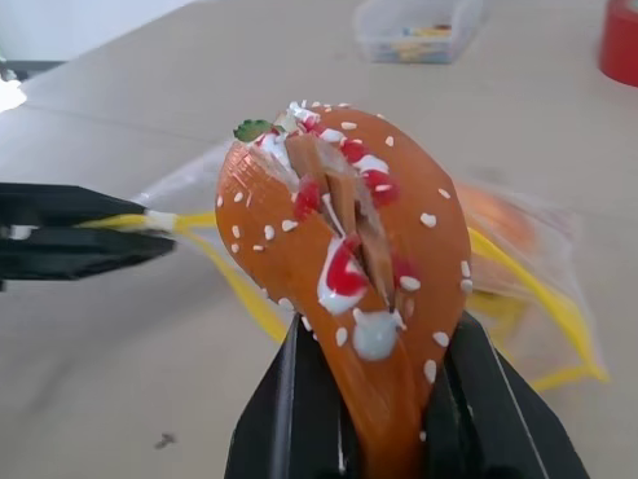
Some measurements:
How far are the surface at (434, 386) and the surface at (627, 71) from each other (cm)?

About 39.1 cm, straight-line.

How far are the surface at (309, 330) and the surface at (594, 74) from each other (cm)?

About 41.3 cm, straight-line.

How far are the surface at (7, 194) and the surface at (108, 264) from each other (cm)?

About 4.9 cm, straight-line.

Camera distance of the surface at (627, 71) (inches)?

About 14.3 in from the camera.

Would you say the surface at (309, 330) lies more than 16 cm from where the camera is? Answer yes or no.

No

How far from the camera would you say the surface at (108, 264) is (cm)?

22.5 cm.

